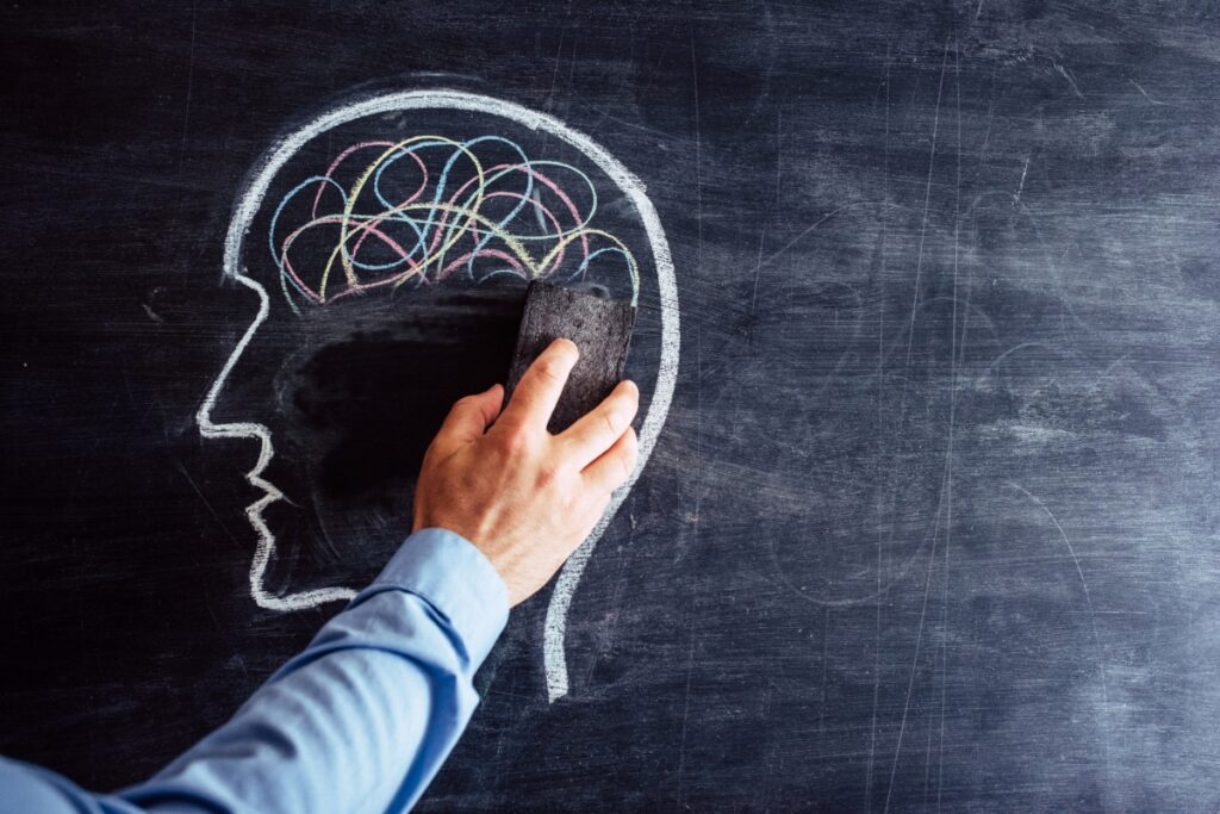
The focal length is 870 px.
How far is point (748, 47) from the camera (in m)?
0.67
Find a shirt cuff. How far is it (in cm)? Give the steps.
Location: (450, 585)
Endpoints: (402, 545), (503, 627)
Span in pixels = √((503 - 402)² + (627 - 545)²) = 130 px
Real span ≈ 7.5 cm
Distance = focal length · real span / span in pixels = 870 · 7.5 / 130 = 50.2 cm
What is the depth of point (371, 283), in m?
0.65
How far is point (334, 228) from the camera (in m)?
0.65
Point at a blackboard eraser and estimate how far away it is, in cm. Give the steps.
Location: (587, 335)
Endpoints: (566, 289), (583, 414)
Span in pixels = √((583 - 566)² + (414 - 289)²) = 126 px
Real span ≈ 9.0 cm
Distance = focal length · real span / span in pixels = 870 · 9.0 / 126 = 62.1 cm
